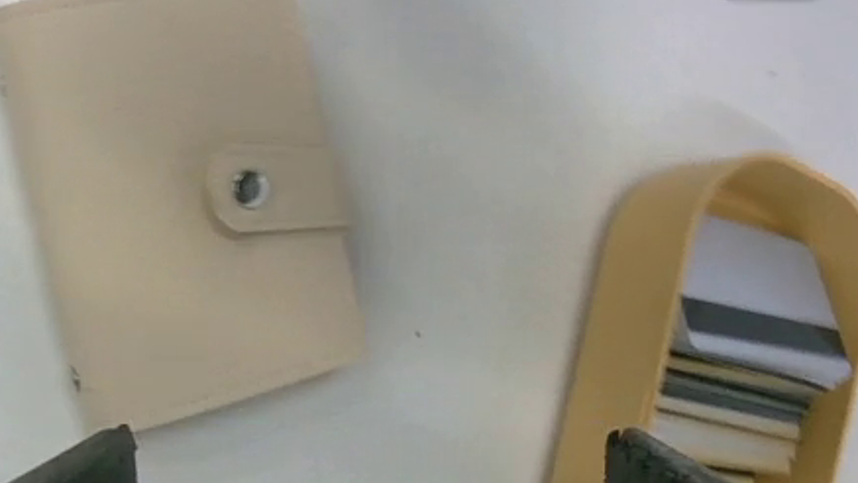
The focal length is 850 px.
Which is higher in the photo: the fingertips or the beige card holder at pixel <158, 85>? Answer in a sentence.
The beige card holder at pixel <158, 85> is higher in the photo.

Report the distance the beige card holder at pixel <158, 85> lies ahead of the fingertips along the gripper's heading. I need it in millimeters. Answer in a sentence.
Counting only the direction the gripper points, the beige card holder at pixel <158, 85> is ahead of the jaw tips by 97mm.

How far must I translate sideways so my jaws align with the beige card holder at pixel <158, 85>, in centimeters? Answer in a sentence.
The left/right gap between the gripper fingers and the beige card holder at pixel <158, 85> measures 5.1cm to the left.

